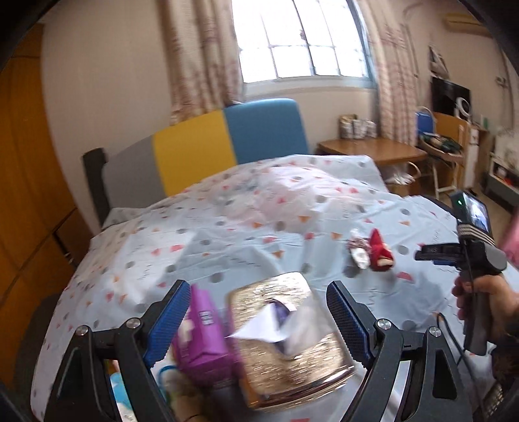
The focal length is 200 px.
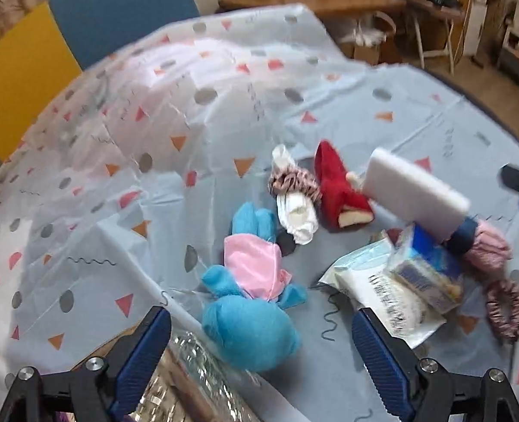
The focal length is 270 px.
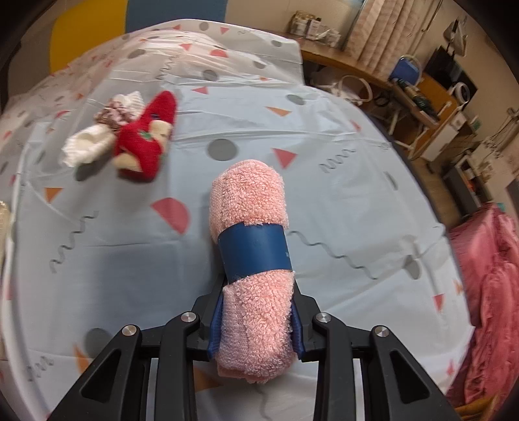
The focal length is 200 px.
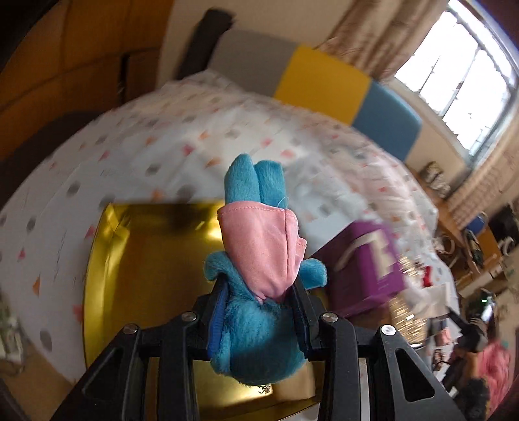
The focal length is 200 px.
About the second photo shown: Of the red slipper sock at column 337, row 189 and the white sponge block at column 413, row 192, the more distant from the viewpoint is the red slipper sock.
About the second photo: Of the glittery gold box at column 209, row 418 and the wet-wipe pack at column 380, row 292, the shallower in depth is the glittery gold box.
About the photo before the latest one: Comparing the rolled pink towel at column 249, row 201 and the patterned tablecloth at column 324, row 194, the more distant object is the patterned tablecloth.
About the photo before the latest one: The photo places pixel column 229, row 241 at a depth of 10.3 cm.
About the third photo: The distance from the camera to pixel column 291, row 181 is 17.8 cm.
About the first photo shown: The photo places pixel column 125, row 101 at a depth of 83.5 cm.
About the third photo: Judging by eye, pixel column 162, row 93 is 14.9 cm from the camera.
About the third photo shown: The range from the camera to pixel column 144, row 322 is 10.4 cm.
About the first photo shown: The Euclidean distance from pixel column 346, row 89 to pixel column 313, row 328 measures 149.7 cm.
